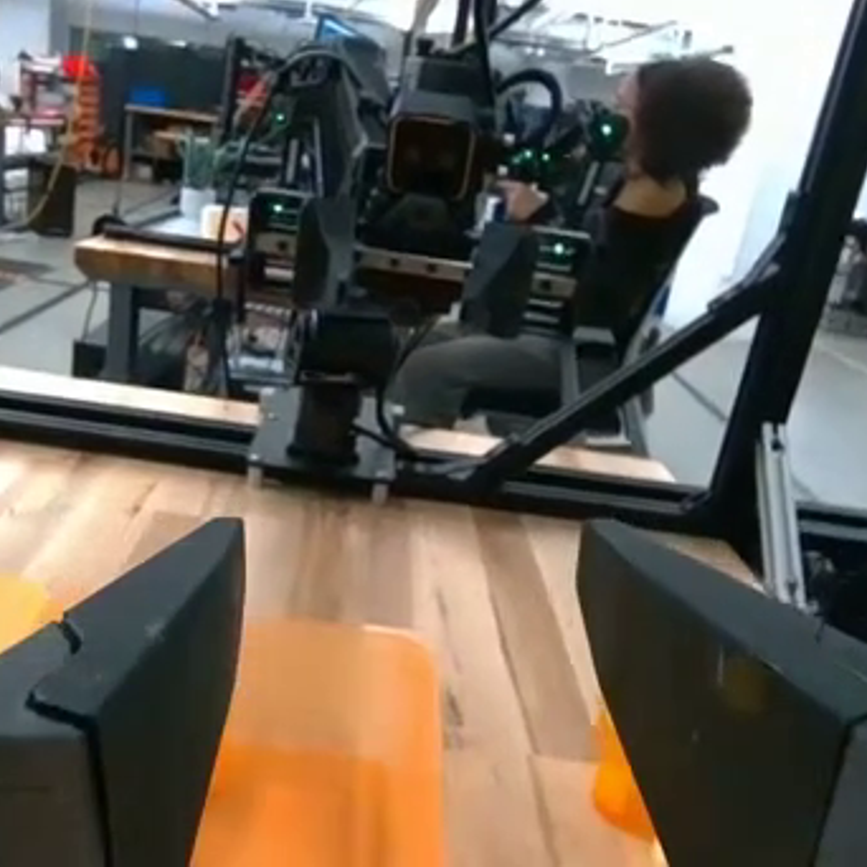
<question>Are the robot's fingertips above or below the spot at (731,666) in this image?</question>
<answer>above</answer>
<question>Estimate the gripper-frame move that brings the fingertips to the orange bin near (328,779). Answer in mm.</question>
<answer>left by 23 mm, down by 253 mm and forward by 226 mm</answer>
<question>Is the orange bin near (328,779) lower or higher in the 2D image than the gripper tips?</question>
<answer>lower</answer>
